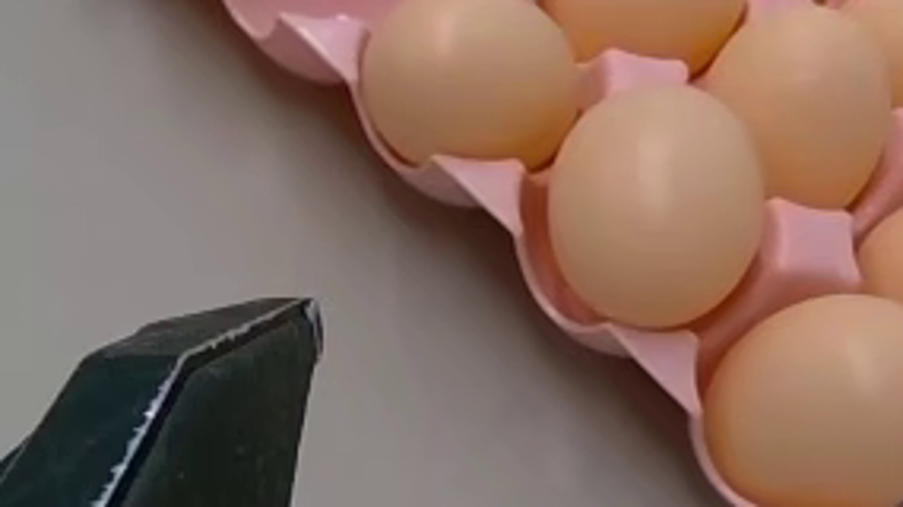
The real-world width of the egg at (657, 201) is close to 37 millimetres.
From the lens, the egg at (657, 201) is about 214 millimetres away.
